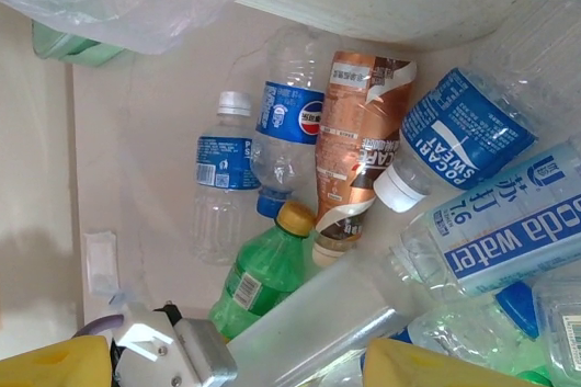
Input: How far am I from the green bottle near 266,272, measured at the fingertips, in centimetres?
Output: around 26.5 cm
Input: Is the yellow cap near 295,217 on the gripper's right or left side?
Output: right
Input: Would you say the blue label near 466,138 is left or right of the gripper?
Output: right
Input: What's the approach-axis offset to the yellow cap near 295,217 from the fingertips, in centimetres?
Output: around 24.0 cm
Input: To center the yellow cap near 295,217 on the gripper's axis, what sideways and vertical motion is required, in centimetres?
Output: 4.8 cm right, 9.5 cm down
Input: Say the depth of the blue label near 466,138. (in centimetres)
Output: around 23.6 cm
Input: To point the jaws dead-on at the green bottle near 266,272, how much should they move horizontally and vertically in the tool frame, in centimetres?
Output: 2.6 cm right, 13.8 cm down
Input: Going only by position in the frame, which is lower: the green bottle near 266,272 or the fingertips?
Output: the fingertips
